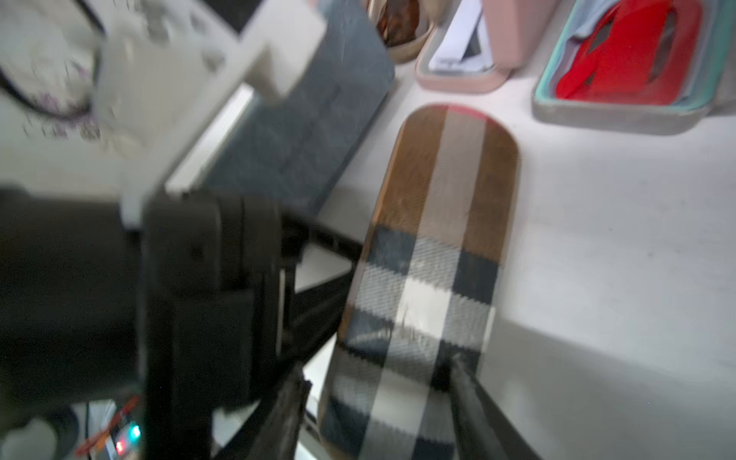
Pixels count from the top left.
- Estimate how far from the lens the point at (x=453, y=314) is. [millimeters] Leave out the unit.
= 96
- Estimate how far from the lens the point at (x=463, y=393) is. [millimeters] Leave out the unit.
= 79
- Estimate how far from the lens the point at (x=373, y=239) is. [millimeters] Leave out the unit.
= 108
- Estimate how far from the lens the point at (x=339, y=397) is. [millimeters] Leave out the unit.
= 96
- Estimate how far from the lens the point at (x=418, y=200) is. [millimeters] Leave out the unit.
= 109
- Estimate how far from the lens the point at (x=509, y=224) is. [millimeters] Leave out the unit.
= 110
